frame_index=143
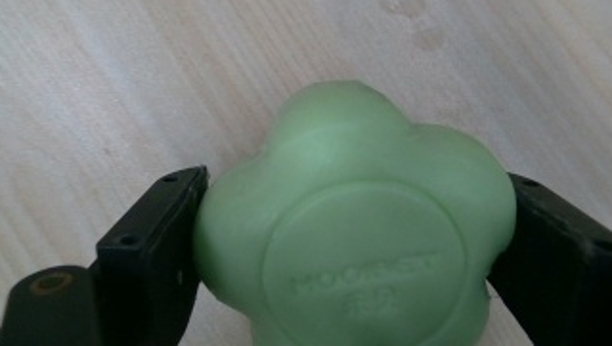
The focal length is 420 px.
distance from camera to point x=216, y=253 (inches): 3
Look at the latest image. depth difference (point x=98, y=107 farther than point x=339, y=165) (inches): 2
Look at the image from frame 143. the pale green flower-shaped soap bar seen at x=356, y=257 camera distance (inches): 3
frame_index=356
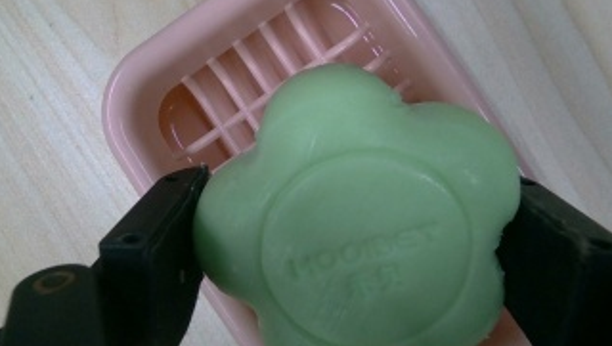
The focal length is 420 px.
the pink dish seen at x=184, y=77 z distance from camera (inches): 4
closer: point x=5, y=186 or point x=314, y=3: point x=314, y=3
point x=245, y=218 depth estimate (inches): 3
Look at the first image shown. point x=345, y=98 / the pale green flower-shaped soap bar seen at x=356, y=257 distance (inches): 1
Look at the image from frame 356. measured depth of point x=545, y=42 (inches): 5
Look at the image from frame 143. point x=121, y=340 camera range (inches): 3
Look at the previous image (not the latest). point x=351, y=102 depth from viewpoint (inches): 3
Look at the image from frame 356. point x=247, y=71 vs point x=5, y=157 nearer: point x=247, y=71
